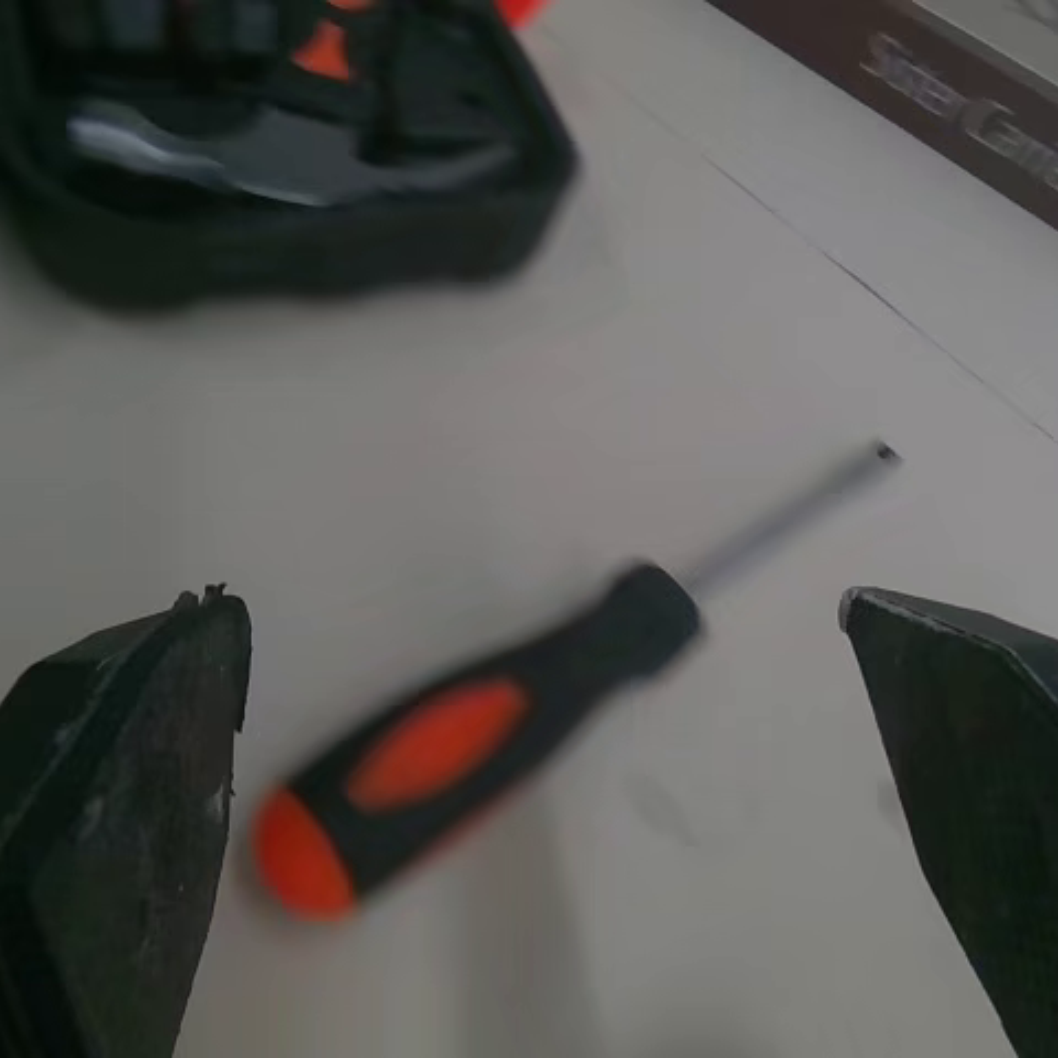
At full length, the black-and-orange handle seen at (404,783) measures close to 9 centimetres.
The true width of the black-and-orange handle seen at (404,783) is 2 centimetres.
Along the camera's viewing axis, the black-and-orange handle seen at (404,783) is 13 centimetres out.
